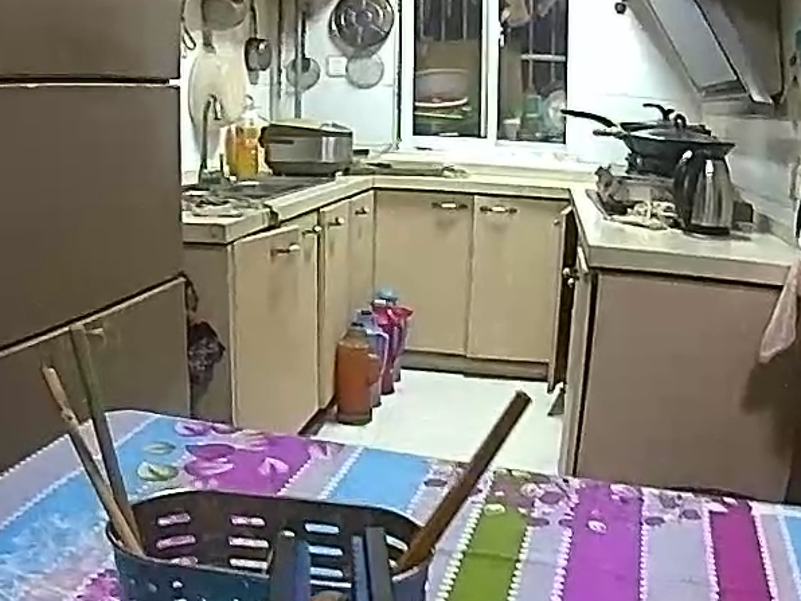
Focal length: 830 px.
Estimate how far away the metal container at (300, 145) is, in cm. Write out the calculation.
Real span ≈ 35.4 cm
Opposite edges: (263, 145), (353, 151)
Span in the image = √((353 − 263)² + (151 − 145)²) = 90 px
Depth = focal length × real span / span in the image = 830 × 35.4 / 90 = 326.5 cm
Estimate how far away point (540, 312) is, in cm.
319.4
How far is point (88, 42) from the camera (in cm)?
112.4
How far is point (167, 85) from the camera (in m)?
1.354
